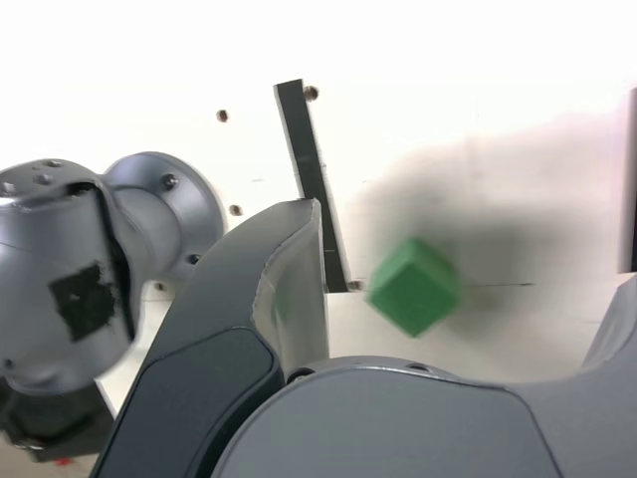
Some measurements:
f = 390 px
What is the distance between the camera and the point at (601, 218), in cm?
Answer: The depth is 22.2 cm.
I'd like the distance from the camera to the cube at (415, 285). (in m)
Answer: It's roughly 0.227 m from the lens.
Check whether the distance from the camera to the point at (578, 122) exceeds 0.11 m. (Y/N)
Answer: Y.
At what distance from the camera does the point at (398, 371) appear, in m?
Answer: Looks like 0.059 m.
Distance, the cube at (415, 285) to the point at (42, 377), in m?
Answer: ~0.207 m
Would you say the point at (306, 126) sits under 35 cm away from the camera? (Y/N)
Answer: Y.
